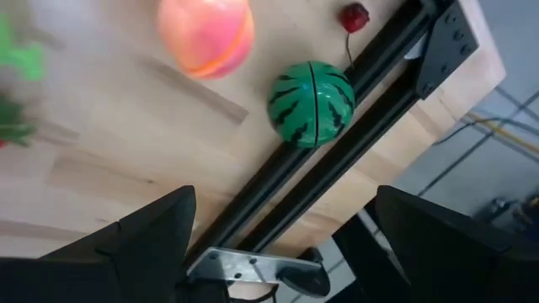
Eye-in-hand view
Give the distance from the end effector fingertips to the green striped toy watermelon. Around 81 mm
